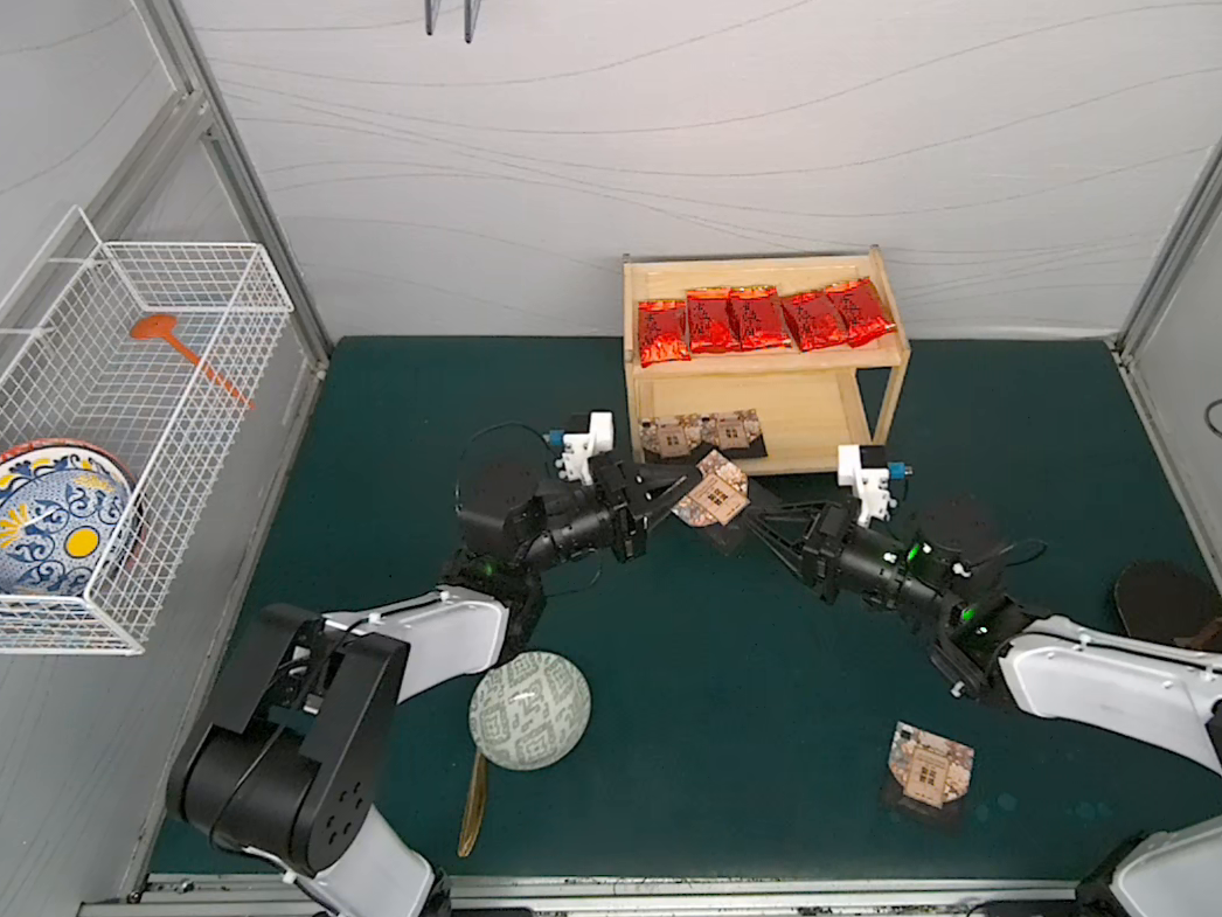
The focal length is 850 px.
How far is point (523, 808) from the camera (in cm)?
83.4
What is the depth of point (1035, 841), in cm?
82.2
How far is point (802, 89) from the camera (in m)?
0.98
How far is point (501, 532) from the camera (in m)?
0.67
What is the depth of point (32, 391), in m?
0.69
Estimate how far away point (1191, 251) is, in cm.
111.7
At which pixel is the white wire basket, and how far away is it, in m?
(58, 487), 0.635 m
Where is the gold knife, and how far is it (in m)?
(467, 829), 0.818 m
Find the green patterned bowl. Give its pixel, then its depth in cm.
(529, 709), 88.7 cm
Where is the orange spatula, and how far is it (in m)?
(151, 326), 0.800 m
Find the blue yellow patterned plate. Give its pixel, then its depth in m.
(51, 515), 0.635 m
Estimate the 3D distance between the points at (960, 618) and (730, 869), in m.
0.34
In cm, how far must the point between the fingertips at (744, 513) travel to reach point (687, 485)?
6.1
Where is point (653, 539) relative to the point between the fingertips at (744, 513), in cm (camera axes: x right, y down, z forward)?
-8.5, 2.4, 0.1
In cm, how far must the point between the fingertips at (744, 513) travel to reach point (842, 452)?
10.9
